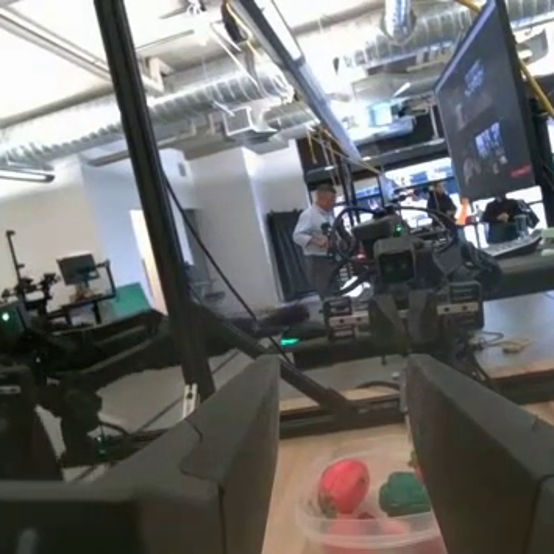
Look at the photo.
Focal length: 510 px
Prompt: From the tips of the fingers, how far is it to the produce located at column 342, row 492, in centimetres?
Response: 41.6 centimetres.

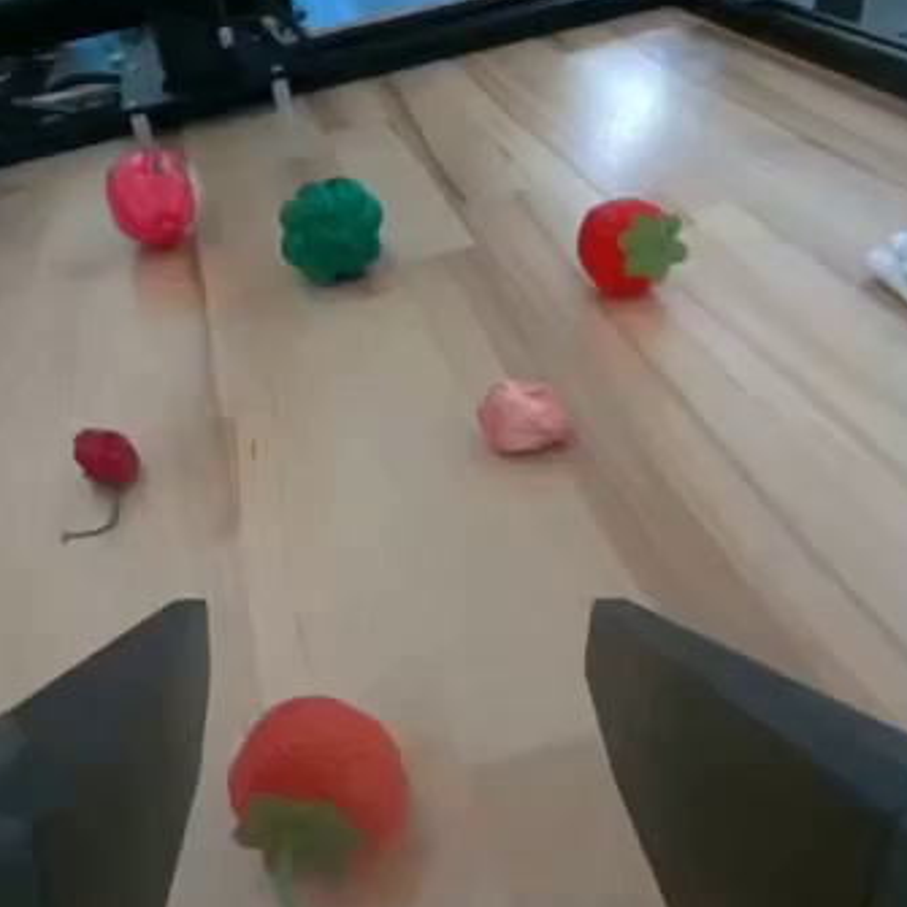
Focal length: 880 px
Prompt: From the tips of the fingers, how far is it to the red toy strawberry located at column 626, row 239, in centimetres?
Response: 28.2 centimetres.

